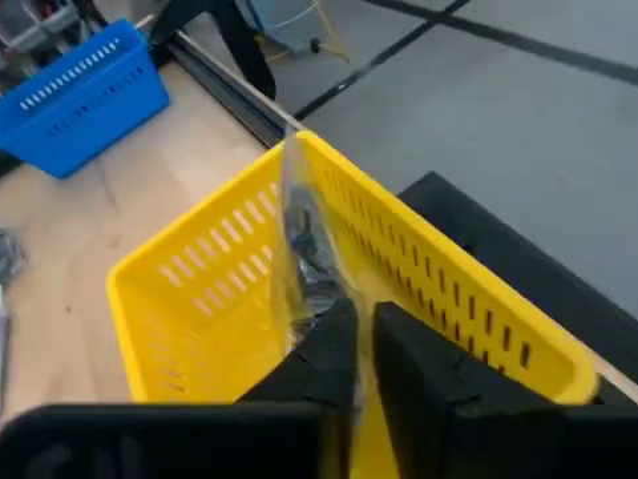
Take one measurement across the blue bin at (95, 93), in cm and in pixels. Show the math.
Physical size ≈ 13.8 cm
Edge pixels: (10, 153), (150, 58)
Size in pixels = √((150 − 10)² + (153 − 58)²) = 169 px
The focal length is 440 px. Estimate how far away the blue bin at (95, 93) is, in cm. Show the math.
Depth = focal length × physical size ÷ size in pixels = 440 × 13.8 ÷ 169 = 35.9 cm
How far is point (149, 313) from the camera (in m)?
0.179
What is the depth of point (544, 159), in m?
1.236
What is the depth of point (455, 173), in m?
1.326
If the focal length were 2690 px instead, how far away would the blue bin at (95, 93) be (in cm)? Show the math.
Depth = focal length × physical size ÷ size in pixels = 2690 × 13.8 ÷ 169 = 219.7 cm
